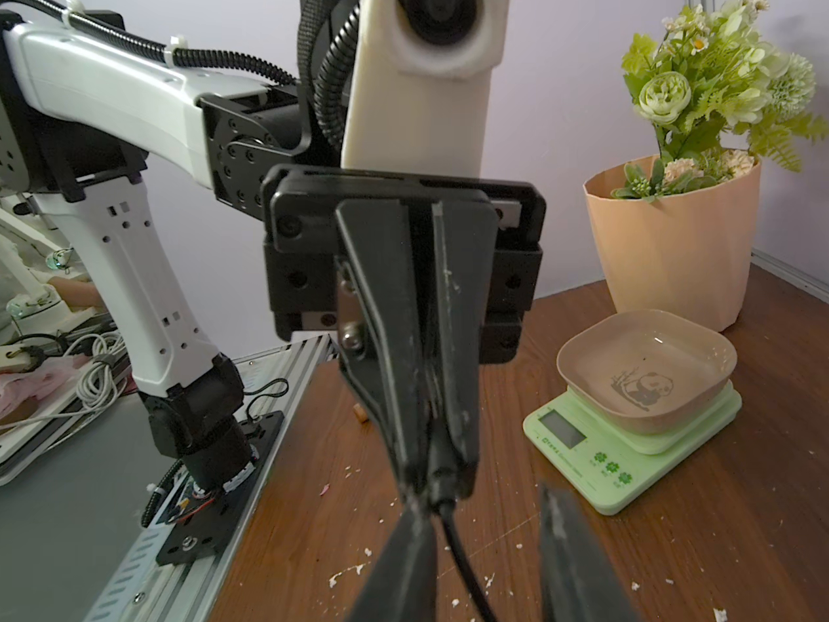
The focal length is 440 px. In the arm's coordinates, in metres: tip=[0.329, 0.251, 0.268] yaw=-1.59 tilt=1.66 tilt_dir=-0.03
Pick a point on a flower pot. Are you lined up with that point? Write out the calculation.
Flower pot: pixel (674, 255)
Going straight down, the gripper lands: below the image
Offset right in the image ≈ 0.190 m
Offset up in the image ≈ 0.382 m
Image right, in the arm's axes = (cos(yaw), sin(yaw)) = (cos(-1.59), sin(-1.59)) = (-0.019, -1.000)
Image up, in the arm's axes = (-sin(yaw), cos(yaw)) = (1.000, -0.019)
Move = offset right × image right + offset up × image up = 0.190 × (-0.019, -1.000) + 0.382 × (1.000, -0.019) = (0.378, -0.197) m
Goal = tip + move = (0.329, 0.251) + (0.378, -0.197) = (0.707, 0.054) m
Distance to move = √(0.378² + (-0.197)²) = 0.426 m
Lined up (within 0.02 m)? 0.426 ≥ 0.02, so no
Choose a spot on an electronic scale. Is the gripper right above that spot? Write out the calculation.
Electronic scale: pixel (613, 475)
Going straight down, the gripper lands: below the image
Offset right in the image ≈ 0.068 m
Offset up in the image ≈ 0.217 m
Image right, in the arm's axes = (cos(yaw), sin(yaw)) = (cos(-1.59), sin(-1.59)) = (-0.019, -1.000)
Image up, in the arm's axes = (-sin(yaw), cos(yaw)) = (1.000, -0.019)
Move = offset right × image right + offset up × image up = 0.068 × (-0.019, -1.000) + 0.217 × (1.000, -0.019) = (0.216, -0.072) m
Goal = tip + move = (0.329, 0.251) + (0.216, -0.072) = (0.545, 0.179) m
Distance to move = √(0.216² + (-0.072)²) = 0.228 m
Lined up (within 0.02 m)? 0.228 ≥ 0.02, so no
